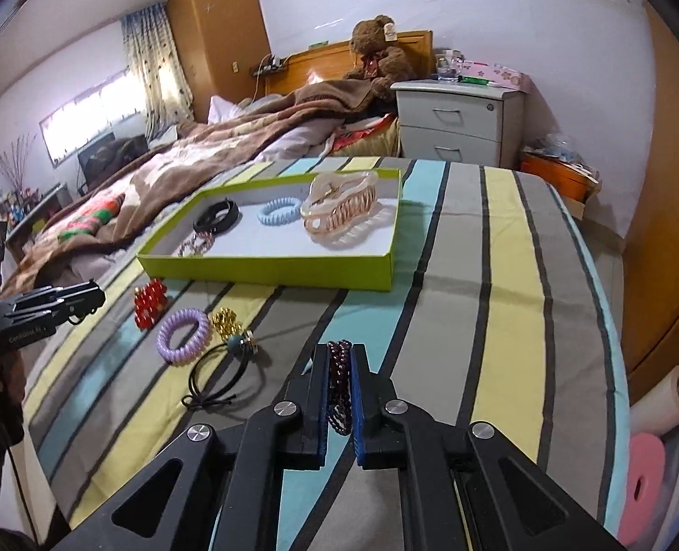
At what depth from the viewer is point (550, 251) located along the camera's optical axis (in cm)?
20.4

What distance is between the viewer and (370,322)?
0.607 ft

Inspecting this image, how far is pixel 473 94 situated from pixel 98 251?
3.625 feet

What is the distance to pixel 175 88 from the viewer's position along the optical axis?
185.1cm

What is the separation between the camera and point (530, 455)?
0.098 meters

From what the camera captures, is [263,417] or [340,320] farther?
[340,320]

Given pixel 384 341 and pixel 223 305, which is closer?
pixel 384 341

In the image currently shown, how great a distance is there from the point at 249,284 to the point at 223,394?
0.104 metres

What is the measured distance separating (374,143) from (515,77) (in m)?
0.648

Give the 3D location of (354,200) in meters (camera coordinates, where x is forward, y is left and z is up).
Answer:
(0.257, -0.014, 0.070)

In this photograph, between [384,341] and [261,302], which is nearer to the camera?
[384,341]

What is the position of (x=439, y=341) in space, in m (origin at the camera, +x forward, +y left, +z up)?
(0.165, -0.063, -0.041)

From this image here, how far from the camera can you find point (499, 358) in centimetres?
14.7

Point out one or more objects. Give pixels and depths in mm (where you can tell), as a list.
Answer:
- striped table [498,273]: 197 mm
- dark beaded bracelet [340,387]
- black cord tie [226,373]

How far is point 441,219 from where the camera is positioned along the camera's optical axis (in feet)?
0.857

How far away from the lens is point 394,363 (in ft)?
0.525

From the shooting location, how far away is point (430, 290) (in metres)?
0.196

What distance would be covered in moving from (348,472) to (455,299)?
13.3cm
